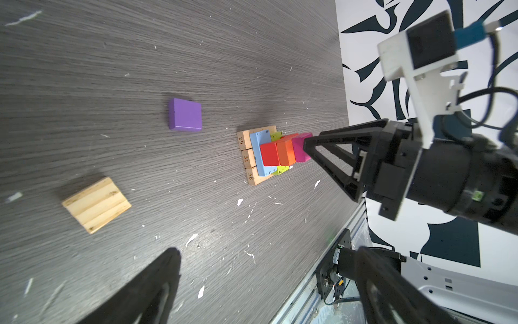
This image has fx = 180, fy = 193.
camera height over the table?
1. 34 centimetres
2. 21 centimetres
2
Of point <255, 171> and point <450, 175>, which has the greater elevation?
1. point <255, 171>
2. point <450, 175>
2
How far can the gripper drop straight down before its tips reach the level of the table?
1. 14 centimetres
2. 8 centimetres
1
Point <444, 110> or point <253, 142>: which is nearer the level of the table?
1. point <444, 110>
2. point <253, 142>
2
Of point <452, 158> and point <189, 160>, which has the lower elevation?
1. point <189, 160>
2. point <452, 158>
1
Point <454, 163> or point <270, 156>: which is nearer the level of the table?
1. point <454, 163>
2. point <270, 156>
2
